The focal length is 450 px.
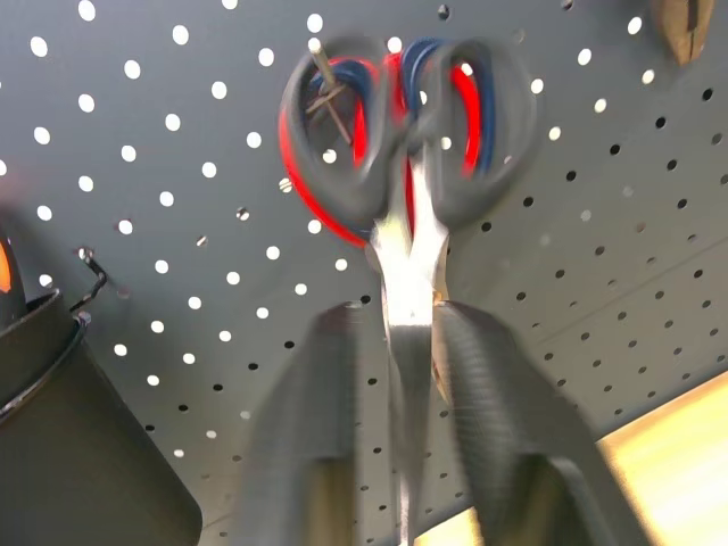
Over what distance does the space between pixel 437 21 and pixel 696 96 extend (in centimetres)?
12.9

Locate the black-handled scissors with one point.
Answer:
(341, 137)

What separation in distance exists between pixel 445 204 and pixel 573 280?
164 mm

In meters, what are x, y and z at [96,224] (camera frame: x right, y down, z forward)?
(-0.117, -0.022, 0.195)

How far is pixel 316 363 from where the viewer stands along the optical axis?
0.08 m

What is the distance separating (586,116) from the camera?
20.2cm

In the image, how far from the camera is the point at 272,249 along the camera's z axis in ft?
0.68

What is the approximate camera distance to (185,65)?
0.17 meters

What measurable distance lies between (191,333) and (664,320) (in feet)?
0.89

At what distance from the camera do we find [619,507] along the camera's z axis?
2.20 inches

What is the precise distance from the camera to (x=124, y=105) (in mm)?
176

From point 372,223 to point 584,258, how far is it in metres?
0.17

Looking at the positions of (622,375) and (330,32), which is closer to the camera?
(330,32)

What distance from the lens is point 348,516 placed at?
6.8 centimetres

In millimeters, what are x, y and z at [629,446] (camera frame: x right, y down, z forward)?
(165, 106, 273)

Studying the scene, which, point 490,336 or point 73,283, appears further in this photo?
point 73,283

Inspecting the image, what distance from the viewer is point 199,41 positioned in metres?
0.17

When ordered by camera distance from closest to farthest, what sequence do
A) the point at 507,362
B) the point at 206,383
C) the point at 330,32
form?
the point at 507,362
the point at 330,32
the point at 206,383
